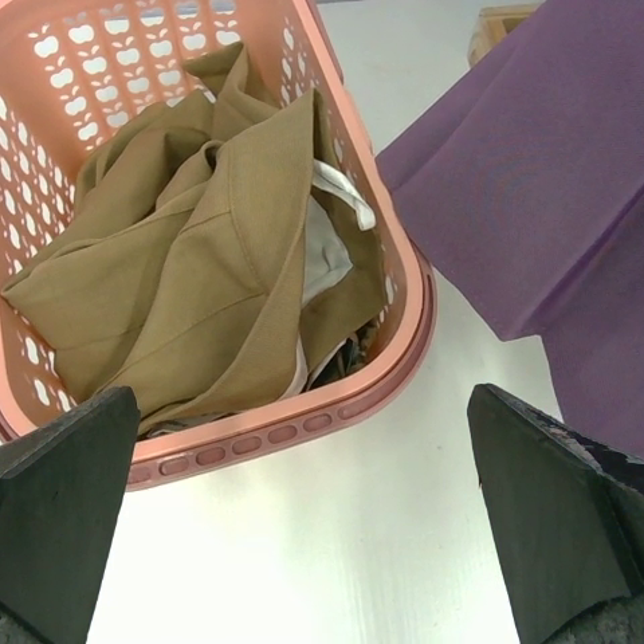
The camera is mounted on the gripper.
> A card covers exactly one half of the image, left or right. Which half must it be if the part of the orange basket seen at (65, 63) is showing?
Right
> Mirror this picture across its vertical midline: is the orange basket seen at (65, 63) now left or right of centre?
Right
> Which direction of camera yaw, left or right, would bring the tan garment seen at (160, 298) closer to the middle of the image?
Left
